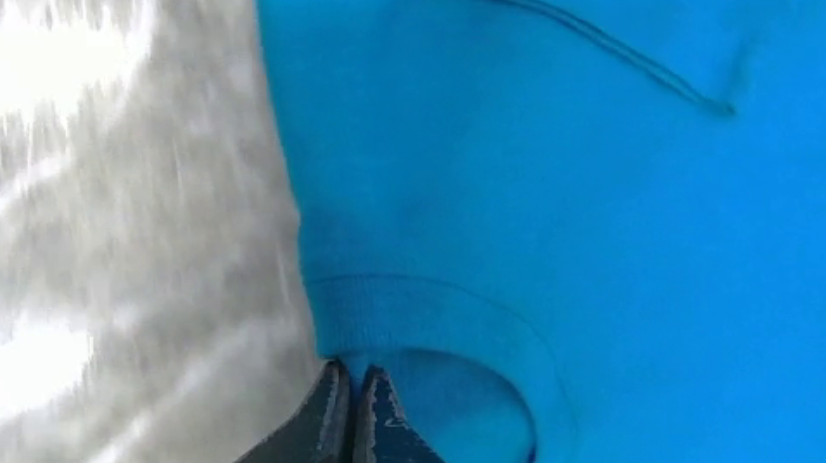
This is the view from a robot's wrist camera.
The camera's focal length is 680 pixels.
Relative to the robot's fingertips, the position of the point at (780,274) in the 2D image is higher.
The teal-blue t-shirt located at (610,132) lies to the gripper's right.
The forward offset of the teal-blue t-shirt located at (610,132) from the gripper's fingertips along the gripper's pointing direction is 0.095 m.
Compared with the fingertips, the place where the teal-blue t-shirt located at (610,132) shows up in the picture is higher.
